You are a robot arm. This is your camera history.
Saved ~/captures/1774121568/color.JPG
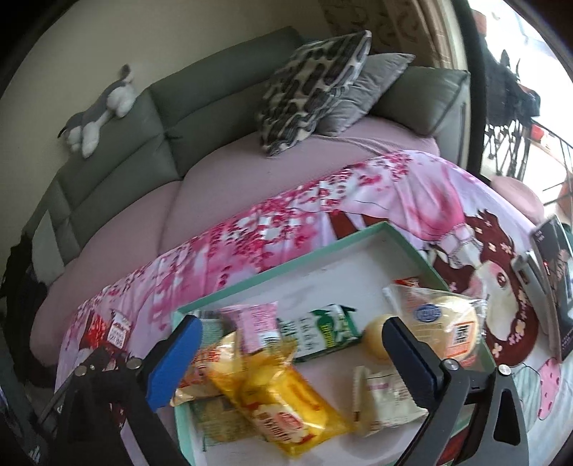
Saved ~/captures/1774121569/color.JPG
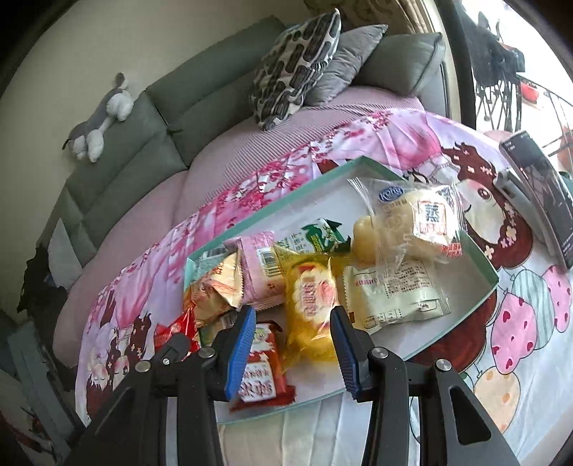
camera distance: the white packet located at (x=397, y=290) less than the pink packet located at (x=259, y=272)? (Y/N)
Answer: Y
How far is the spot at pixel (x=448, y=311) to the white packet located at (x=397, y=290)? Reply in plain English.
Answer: Straight-line distance, the spot at pixel (x=448, y=311) to the white packet located at (x=397, y=290): 5.2 cm.
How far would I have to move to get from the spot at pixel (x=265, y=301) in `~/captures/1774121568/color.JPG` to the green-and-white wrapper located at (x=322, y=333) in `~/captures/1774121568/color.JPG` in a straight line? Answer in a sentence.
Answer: From the spot at pixel (x=265, y=301) in `~/captures/1774121568/color.JPG` to the green-and-white wrapper located at (x=322, y=333) in `~/captures/1774121568/color.JPG` it is 9.4 cm.
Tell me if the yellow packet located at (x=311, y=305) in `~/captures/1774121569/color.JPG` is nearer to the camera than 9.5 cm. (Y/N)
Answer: N
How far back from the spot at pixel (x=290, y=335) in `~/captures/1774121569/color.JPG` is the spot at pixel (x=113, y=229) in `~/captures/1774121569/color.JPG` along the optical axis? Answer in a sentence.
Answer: The offset in depth of the spot at pixel (x=113, y=229) in `~/captures/1774121569/color.JPG` relative to the spot at pixel (x=290, y=335) in `~/captures/1774121569/color.JPG` is 70.2 cm.
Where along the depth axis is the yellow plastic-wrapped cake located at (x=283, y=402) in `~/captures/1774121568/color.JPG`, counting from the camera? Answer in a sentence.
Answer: The distance from the camera to the yellow plastic-wrapped cake located at (x=283, y=402) in `~/captures/1774121568/color.JPG` is 12.0 cm.
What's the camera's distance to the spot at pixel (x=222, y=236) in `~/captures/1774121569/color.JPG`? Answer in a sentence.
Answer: The distance between the camera and the spot at pixel (x=222, y=236) in `~/captures/1774121569/color.JPG` comes out to 29.9 cm.
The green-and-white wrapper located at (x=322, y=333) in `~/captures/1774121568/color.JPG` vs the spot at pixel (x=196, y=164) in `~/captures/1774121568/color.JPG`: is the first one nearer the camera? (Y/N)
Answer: Y
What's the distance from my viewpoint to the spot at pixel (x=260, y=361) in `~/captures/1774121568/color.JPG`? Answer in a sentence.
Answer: The spot at pixel (x=260, y=361) in `~/captures/1774121568/color.JPG` is at a depth of 14.4 cm.
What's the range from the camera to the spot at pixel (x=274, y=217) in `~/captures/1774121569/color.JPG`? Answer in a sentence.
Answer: The camera sees the spot at pixel (x=274, y=217) in `~/captures/1774121569/color.JPG` at a depth of 29.8 cm.
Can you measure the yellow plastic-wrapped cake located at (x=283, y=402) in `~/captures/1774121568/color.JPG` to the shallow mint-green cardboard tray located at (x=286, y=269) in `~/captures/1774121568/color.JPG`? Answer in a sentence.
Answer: The 3D distance between the yellow plastic-wrapped cake located at (x=283, y=402) in `~/captures/1774121568/color.JPG` and the shallow mint-green cardboard tray located at (x=286, y=269) in `~/captures/1774121568/color.JPG` comes to 16.0 cm.
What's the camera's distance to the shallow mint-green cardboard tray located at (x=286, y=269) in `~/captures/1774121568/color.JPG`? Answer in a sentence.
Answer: The depth of the shallow mint-green cardboard tray located at (x=286, y=269) in `~/captures/1774121568/color.JPG` is 26.1 cm.
